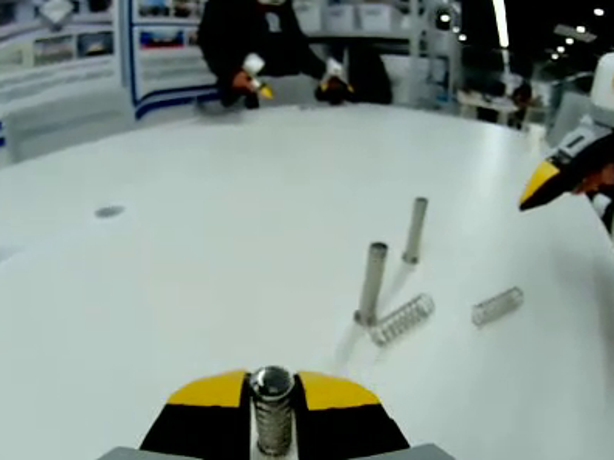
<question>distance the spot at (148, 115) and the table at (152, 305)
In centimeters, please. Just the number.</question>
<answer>218.5</answer>
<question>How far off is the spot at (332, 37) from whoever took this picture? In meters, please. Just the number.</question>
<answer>2.279</answer>
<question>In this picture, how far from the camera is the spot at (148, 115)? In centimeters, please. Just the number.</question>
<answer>198.0</answer>
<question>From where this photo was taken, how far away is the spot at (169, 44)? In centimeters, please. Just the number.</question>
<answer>189.8</answer>
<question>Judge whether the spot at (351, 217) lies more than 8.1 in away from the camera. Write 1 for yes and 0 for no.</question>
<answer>1</answer>
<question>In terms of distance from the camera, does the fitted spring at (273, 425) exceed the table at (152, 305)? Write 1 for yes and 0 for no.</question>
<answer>0</answer>
